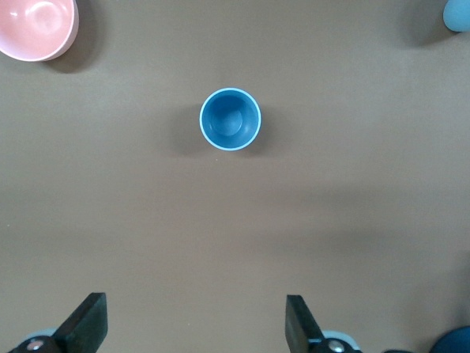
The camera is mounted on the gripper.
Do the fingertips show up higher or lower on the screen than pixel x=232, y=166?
lower

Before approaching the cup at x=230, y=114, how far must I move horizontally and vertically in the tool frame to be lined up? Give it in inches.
right 1.2 inches and up 5.6 inches

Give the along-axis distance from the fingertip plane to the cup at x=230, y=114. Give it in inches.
about 13.5 inches

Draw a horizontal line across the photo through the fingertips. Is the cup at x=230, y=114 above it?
yes

